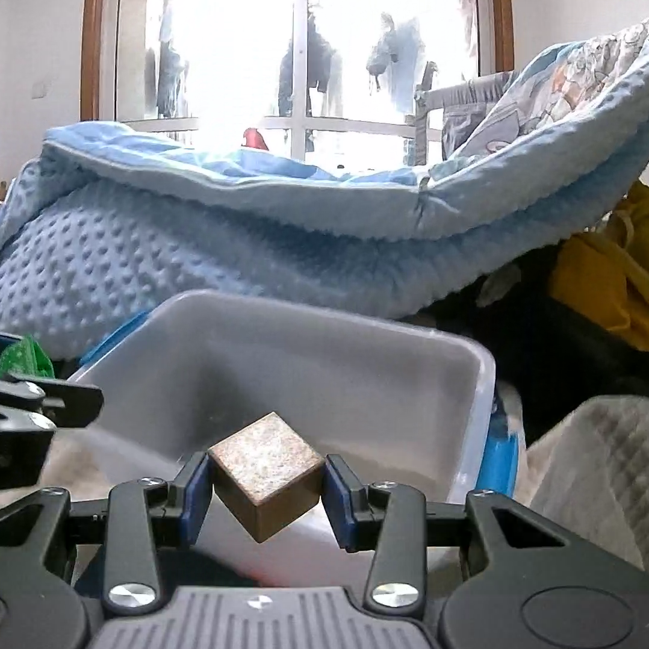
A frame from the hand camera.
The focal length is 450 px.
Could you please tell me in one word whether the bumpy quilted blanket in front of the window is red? No, blue.
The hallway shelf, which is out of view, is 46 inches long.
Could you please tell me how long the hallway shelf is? The hallway shelf is 46 inches long.
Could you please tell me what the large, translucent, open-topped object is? It is a plastic storage bin.
Does the wooden cube at (x=267, y=483) measure less than 1 cm from side to side? no
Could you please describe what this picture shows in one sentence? A black gripper is holding a small brown cube above a translucent plastic bin, with bedding and a bright window in the background.
